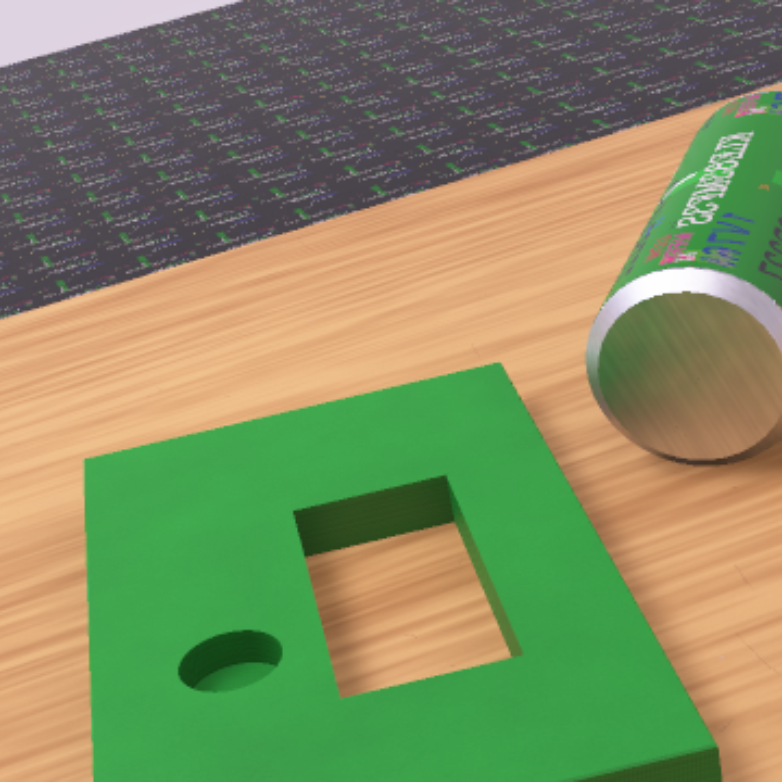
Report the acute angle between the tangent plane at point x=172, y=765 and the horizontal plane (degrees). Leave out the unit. 0
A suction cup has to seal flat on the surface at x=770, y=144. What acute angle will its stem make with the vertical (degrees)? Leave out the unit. 15
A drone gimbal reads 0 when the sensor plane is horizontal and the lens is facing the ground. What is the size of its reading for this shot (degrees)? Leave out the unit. 65
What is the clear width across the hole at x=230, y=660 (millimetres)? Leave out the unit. 23
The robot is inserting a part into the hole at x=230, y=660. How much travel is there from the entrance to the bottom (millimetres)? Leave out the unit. 8
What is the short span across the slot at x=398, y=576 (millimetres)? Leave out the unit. 38
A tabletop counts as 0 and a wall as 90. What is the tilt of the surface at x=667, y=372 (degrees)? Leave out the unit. 90
